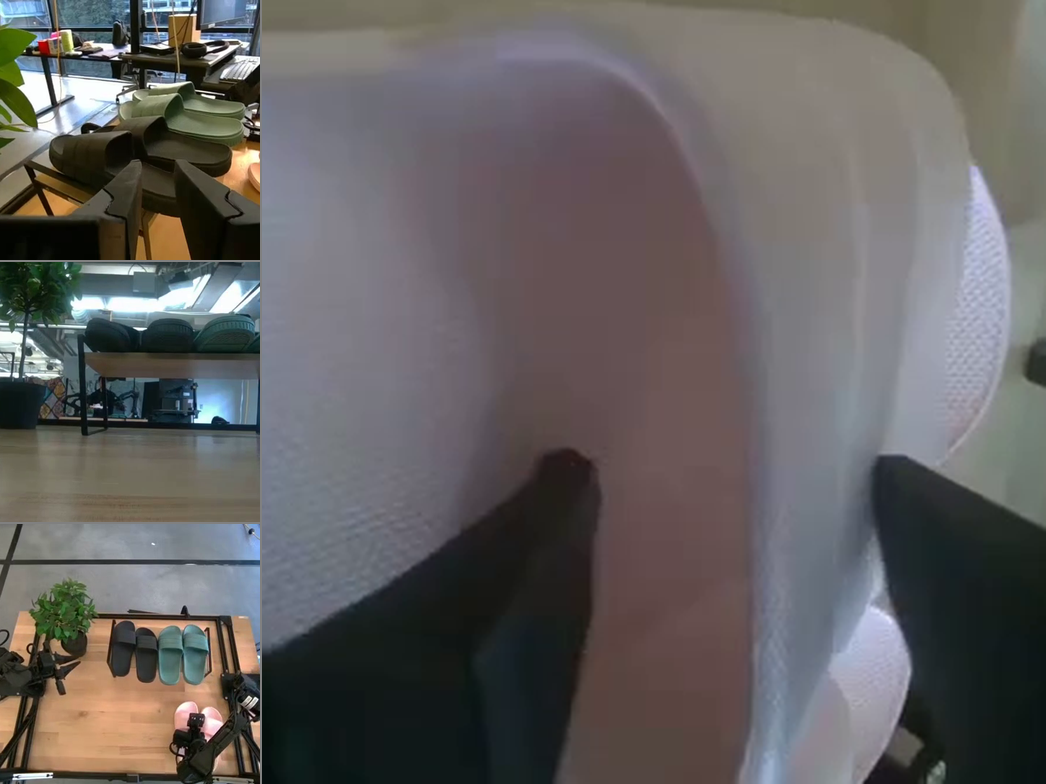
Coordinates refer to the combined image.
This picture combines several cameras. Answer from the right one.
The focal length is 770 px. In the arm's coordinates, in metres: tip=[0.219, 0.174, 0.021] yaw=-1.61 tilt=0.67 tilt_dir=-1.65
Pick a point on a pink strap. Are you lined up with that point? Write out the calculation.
Pink strap: pixel (754, 340)
Spot straight below the gripper: (755, 490)
Gap right in the picture: about -0.011 m
Gap up in the picture: about 0.028 m
Picture right, in the arm's axes = (cos(yaw), sin(yaw)) = (cos(-1.61), sin(-1.61)) = (-0.039, -0.999)
Picture up, in the arm's axes = (-sin(yaw), cos(yaw)) = (0.999, -0.039)
Move = gap right * picture right + gap up * picture up = -0.011 * (-0.039, -0.999) + 0.028 * (0.999, -0.039) = (0.028, 0.010) m
Target = tip + move = (0.219, 0.174) + (0.028, 0.010) = (0.247, 0.184) m
Length of the move = sqrt(0.028^2 + 0.010^2) = 0.030 m
Lined up (within 0.02 m)? 0.030 >= 0.02, so no
